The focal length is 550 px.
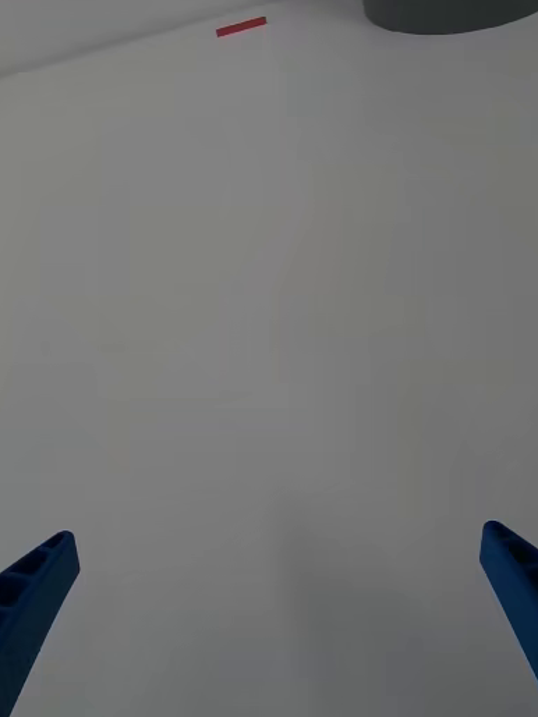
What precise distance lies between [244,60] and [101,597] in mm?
449

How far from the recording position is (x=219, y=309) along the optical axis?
28.3 cm

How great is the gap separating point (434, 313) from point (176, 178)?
0.697 ft

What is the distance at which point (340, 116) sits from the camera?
1.270 feet

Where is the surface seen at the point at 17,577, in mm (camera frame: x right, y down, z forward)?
(-52, 45, 111)

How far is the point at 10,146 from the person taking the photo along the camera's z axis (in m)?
0.465

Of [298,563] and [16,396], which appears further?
[16,396]

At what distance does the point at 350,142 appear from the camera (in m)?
0.362

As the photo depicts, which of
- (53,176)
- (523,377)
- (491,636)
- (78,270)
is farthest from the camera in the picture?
(53,176)

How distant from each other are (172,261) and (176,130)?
0.157 metres

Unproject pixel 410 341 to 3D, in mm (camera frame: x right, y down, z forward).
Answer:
(63, -7, 243)

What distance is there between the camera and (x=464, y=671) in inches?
6.12

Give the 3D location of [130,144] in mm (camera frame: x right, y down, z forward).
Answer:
(-105, -162, 425)

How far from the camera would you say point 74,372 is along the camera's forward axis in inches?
10.85

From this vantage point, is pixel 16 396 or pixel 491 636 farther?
pixel 16 396

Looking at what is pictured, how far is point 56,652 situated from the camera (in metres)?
0.185

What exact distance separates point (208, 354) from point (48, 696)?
15.1 centimetres

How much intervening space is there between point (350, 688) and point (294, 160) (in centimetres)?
30.5

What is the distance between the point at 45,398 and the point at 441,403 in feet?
0.605

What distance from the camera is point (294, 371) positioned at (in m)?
0.246

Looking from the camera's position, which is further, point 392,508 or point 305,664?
point 392,508

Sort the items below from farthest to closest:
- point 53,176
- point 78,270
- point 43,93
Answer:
point 43,93 → point 53,176 → point 78,270

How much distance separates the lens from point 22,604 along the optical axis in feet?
0.332
